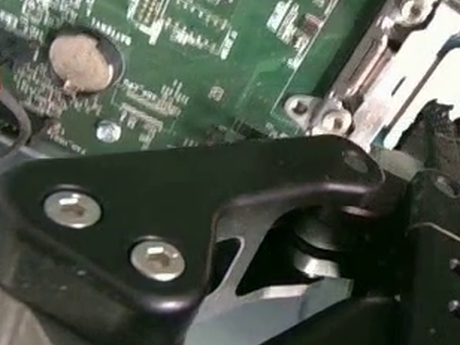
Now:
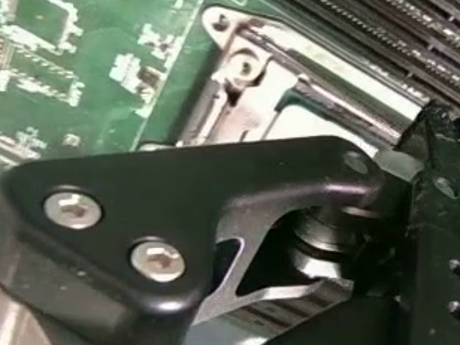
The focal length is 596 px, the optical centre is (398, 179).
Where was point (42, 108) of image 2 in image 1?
[191, 60]
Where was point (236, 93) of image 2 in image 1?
[397, 39]
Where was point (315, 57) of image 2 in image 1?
out of view
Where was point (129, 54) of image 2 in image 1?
[289, 1]
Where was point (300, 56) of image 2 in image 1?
out of view
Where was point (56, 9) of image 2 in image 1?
out of view
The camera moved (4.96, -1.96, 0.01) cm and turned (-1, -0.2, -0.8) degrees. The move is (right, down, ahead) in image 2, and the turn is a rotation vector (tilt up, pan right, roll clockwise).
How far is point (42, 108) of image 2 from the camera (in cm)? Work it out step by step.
In image 1: (191, 60)
Lens distortion: too large to triangulate
Depth ≈ 19.0 cm
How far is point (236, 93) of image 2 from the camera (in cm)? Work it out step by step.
In image 1: (397, 39)
Lens distortion: small
Corrected for the turn = (397, 39) rotated by (1, 0.2, 0.8) degrees = (401, 28)
Shift in x = 401 - 236 = 165 px
Pixels from centre = 401 - 398 = 3 px
Depth = (focal length × move right - pixels from centre × move ahead) / shift = (596 × 4.96 - 3 × 0.01) / 165 = (2956.16 - 0.03) / 165 = 2956.13 / 165 = 17.9 cm
